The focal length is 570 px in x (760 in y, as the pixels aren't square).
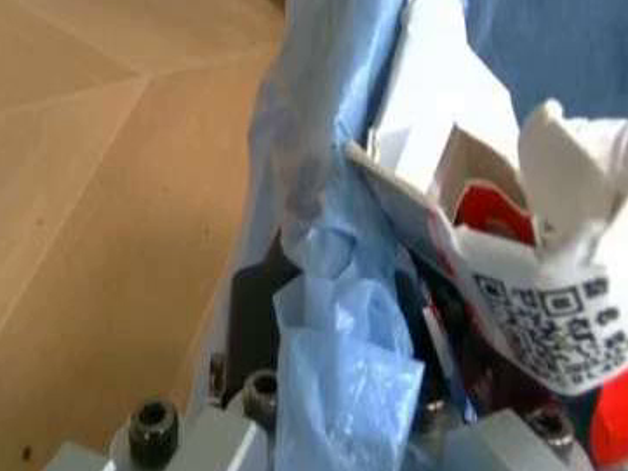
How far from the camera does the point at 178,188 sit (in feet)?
1.694

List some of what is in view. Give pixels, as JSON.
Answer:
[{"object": "crinkly blue bag", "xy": [331, 424]}]

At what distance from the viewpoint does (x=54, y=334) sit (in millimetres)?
434

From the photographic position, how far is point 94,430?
16.24 inches

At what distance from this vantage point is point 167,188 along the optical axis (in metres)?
0.514

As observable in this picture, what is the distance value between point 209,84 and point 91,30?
0.131 m

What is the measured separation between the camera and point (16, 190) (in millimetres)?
478

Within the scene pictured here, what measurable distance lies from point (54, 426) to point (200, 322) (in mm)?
128

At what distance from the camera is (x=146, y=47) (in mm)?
577

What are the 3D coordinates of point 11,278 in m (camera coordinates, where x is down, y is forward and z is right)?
(0.027, 0.444, -0.250)

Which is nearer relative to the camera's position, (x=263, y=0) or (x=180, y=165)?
(x=180, y=165)

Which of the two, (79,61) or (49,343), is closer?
(49,343)

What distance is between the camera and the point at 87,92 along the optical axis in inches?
21.19

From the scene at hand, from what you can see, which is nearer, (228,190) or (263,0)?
(228,190)

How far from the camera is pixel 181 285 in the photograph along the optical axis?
478 mm

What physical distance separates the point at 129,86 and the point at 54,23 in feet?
0.328

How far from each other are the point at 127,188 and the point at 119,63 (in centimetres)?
11.8

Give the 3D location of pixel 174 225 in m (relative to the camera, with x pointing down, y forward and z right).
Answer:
(-0.007, 0.500, -0.126)
